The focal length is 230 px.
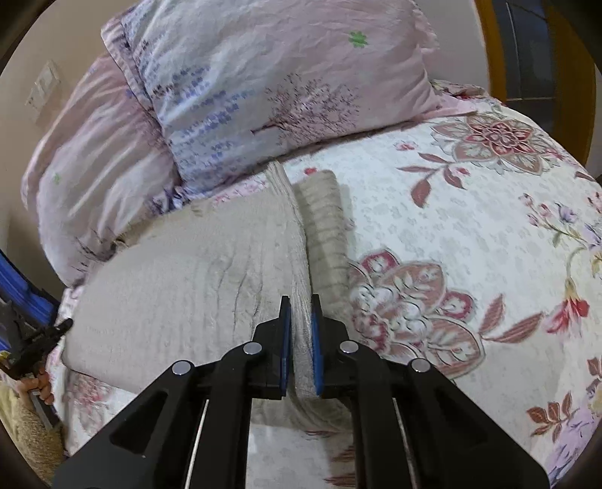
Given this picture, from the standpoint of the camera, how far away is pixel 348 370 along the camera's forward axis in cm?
7.1

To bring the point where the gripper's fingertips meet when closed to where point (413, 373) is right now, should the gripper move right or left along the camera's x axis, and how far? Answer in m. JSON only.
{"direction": "right", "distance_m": 0.037}

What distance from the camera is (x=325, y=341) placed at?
8.5 centimetres

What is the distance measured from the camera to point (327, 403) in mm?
99

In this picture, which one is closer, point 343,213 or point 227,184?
point 343,213

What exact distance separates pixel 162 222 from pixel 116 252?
16.5 centimetres

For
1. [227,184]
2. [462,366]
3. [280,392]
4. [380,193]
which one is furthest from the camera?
[227,184]

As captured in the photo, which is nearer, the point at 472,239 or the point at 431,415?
the point at 431,415

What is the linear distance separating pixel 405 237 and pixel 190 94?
298 millimetres

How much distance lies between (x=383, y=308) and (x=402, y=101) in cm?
25.8

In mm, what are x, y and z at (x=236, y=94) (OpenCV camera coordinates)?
(-75, -180, 228)

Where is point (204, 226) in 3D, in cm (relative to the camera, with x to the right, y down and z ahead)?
(-11.5, -2.2, 26.3)

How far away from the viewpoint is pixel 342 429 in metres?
0.092

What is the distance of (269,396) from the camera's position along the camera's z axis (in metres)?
0.065

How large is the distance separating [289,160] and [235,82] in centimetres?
12.9

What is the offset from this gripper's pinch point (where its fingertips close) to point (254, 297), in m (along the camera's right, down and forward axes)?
(-0.034, 0.002, 0.035)

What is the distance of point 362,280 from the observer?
15.3 centimetres

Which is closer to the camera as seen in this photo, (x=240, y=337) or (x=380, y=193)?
(x=240, y=337)

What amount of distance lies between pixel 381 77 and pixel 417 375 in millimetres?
292

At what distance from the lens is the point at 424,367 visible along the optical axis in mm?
63

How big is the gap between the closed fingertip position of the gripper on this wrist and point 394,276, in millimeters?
66

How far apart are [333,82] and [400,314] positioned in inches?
9.80

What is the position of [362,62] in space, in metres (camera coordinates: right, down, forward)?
(0.073, -0.209, 0.198)

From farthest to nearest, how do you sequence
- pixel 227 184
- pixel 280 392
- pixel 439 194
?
1. pixel 227 184
2. pixel 439 194
3. pixel 280 392

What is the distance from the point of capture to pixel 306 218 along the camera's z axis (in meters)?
0.189

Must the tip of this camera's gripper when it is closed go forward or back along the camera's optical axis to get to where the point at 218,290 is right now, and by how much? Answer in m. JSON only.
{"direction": "forward", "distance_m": 0.055}

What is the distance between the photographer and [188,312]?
183 millimetres
